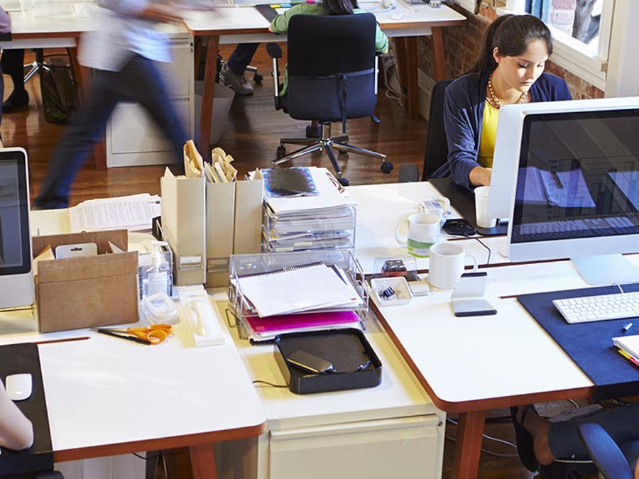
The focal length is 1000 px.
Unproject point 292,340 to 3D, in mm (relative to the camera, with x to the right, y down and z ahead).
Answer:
(-60, 226, 2250)

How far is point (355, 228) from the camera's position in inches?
106

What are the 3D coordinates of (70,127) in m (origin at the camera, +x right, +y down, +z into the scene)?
(-0.99, -0.44, 3.97)

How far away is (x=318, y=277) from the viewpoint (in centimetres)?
244

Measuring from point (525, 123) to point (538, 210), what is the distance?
0.74 feet

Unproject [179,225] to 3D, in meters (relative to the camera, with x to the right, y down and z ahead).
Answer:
(-0.34, -0.03, 2.42)

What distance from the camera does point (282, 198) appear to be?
254cm

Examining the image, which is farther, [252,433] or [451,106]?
[451,106]

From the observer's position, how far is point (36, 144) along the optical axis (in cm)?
534

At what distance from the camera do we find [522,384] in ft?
6.94

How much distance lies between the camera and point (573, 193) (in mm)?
2479

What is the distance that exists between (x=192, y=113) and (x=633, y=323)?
3197 mm

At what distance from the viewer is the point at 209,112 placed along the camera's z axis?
525cm

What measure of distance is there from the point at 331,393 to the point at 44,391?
1.92ft

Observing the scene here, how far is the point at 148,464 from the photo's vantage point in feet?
8.97

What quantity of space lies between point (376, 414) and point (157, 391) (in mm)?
450

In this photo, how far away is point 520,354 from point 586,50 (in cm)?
233

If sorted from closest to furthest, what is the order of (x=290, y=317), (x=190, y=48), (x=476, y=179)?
(x=290, y=317) → (x=476, y=179) → (x=190, y=48)

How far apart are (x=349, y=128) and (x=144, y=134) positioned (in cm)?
131

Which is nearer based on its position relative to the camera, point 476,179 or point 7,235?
point 7,235

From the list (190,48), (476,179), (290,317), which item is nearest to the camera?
(290,317)

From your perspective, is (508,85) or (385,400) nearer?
(385,400)

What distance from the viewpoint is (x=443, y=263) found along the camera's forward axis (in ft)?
8.21
